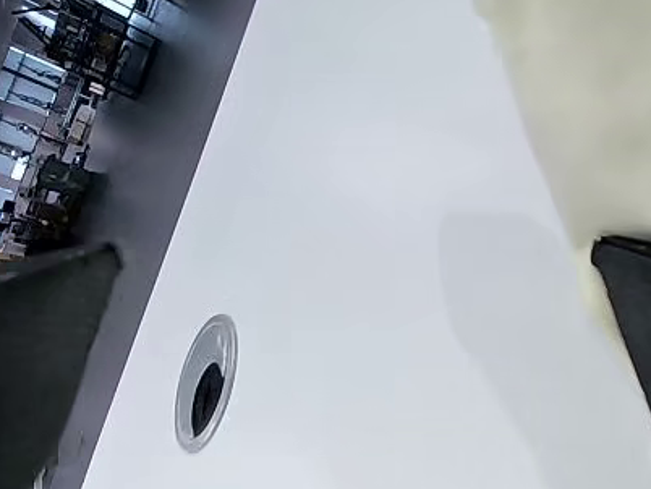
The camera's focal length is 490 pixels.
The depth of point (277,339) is 0.227 m.
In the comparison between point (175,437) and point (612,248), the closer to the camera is point (612,248).
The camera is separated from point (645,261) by 0.066 m.
